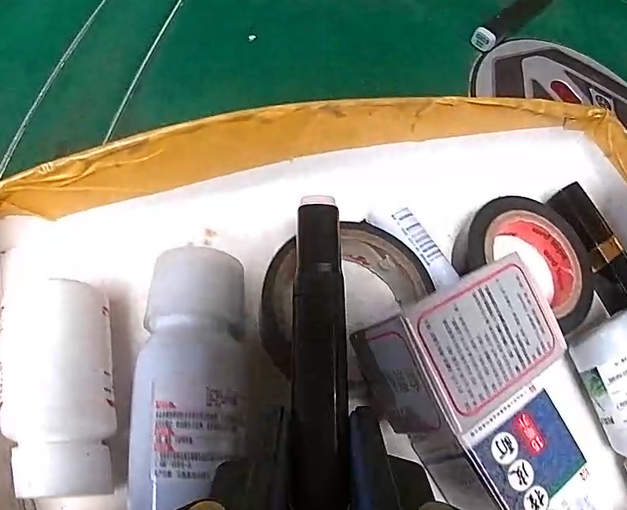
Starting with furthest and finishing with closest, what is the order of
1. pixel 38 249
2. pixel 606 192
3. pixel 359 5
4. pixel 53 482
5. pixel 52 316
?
pixel 359 5, pixel 606 192, pixel 38 249, pixel 52 316, pixel 53 482

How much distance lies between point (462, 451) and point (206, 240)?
0.102 meters

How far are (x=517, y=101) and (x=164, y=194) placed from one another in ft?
0.489

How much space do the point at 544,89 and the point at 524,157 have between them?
0.085m

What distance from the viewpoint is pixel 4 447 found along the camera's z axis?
0.100 meters

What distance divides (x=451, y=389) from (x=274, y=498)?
2.21 inches

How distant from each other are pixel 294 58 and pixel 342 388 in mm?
168

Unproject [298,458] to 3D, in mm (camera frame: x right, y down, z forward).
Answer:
(-3, 43, 96)

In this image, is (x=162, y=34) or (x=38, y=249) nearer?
(x=38, y=249)

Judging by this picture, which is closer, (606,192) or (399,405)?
(399,405)

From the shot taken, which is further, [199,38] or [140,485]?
[199,38]

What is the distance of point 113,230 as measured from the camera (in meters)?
0.150

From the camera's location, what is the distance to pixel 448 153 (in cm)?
19.1

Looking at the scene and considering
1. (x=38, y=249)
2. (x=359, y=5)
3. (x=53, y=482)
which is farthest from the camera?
(x=359, y=5)

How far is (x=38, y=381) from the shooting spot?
0.103 meters

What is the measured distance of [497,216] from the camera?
177 millimetres

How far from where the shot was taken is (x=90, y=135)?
0.585 feet

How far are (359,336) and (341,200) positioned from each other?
5.5 cm

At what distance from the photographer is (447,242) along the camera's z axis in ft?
0.575

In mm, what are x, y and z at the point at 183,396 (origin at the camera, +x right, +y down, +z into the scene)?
(-31, 34, 110)

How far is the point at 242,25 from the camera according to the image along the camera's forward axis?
0.733ft

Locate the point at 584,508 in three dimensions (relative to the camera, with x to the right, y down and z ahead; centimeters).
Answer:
(8.0, 7.2, 11.0)

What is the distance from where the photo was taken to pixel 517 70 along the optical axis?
0.251 metres
